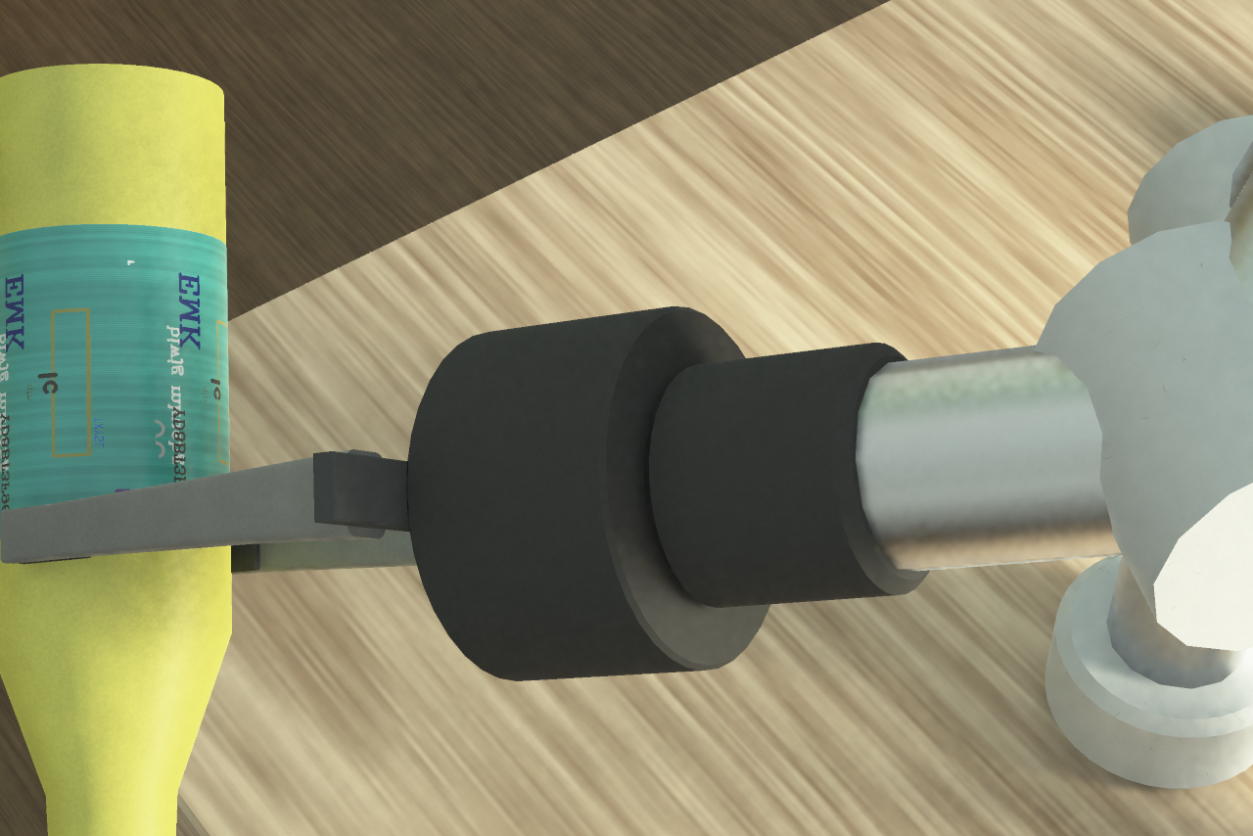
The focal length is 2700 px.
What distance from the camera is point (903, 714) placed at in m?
0.860

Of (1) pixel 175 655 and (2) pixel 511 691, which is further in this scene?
(2) pixel 511 691

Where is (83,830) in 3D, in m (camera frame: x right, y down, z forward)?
(-0.131, 0.100, 0.652)

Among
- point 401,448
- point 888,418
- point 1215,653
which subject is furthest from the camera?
point 401,448

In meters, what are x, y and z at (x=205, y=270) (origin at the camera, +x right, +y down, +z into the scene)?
(-0.105, -0.037, 0.672)

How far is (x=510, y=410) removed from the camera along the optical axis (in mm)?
572

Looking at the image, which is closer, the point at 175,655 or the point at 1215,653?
the point at 175,655

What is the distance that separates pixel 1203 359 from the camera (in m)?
0.505

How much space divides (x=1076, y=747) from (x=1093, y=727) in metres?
0.016

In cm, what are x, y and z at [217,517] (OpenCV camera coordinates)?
(-9.0, 2.2, 59.6)

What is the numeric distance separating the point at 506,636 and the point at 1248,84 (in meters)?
0.581

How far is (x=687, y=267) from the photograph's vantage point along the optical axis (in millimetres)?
994

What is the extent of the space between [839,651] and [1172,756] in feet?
0.373

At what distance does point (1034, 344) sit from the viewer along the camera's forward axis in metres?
0.969

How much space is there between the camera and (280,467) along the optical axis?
58.6 cm

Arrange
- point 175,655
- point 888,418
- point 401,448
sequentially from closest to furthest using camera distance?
point 888,418, point 175,655, point 401,448

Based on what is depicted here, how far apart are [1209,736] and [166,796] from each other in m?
0.328

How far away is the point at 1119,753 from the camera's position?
83.2 cm

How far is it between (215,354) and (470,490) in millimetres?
127

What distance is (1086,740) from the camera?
84.0 centimetres

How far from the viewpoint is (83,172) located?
2.159 ft

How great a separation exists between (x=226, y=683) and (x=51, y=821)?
0.683 feet

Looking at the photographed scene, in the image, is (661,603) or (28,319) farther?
(28,319)
